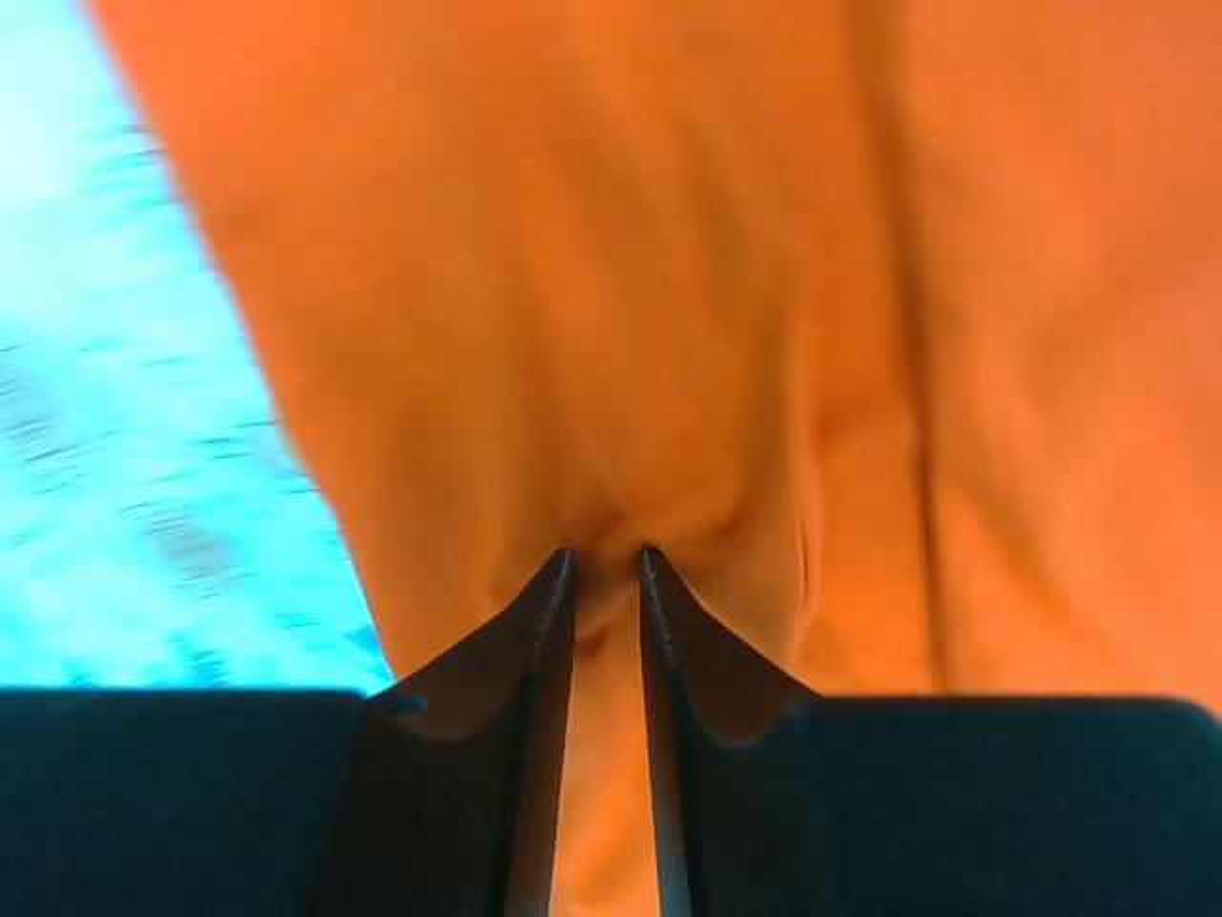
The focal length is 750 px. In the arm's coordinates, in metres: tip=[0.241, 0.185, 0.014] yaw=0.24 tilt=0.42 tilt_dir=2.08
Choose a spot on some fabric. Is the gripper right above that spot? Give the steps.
Fabric: pixel (821, 297)
Where the gripper would land: (605, 559)
Gap right in the image ≈ 0.036 m
Gap up in the image ≈ 0.054 m
Image right, in the arm's axes = (cos(yaw), sin(yaw)) = (cos(0.24), sin(0.24)) = (0.971, 0.238)
Image up, in the arm's axes = (-sin(yaw), cos(yaw)) = (-0.238, 0.971)
Move = gap right · image right + gap up · image up = 0.036 · (0.971, 0.238) + 0.054 · (-0.238, 0.971) = (0.022, 0.061) m
Target = tip + move = (0.241, 0.185) + (0.022, 0.061) = (0.263, 0.246) m
Length of the move = √(0.022² + 0.061²) = 0.065 m
Lined up (within 0.02 m)? 0.065 ≥ 0.02, so no
